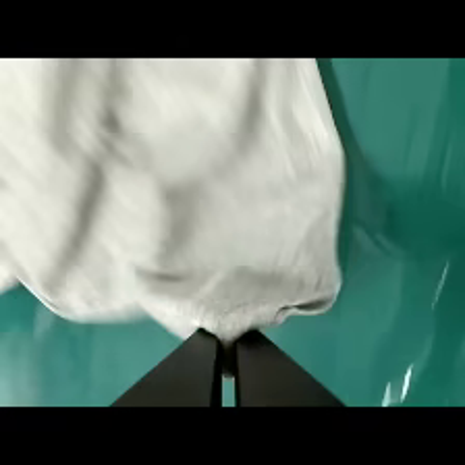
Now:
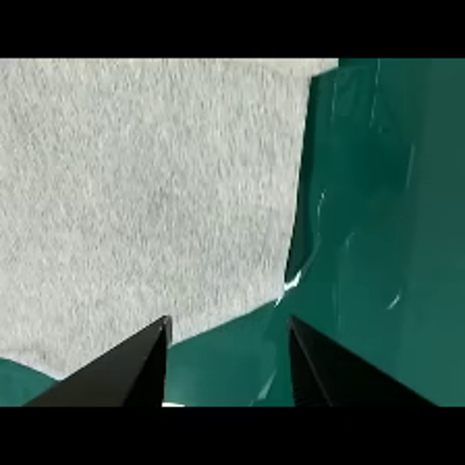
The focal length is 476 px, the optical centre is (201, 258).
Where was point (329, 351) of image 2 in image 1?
on the gripper
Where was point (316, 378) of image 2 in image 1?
on the gripper
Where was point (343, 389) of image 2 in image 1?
on the gripper
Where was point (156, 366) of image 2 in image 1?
on the gripper
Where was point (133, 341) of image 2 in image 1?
on the gripper
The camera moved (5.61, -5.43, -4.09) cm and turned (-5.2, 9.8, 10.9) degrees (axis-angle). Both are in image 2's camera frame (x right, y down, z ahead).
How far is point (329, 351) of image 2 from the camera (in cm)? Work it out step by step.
Match in image 1: it moves with the camera, so can't triangulate
Depth: about 13.2 cm
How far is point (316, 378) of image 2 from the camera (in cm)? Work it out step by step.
Match in image 1: it moves with the camera, so can't triangulate
Depth: about 12.8 cm
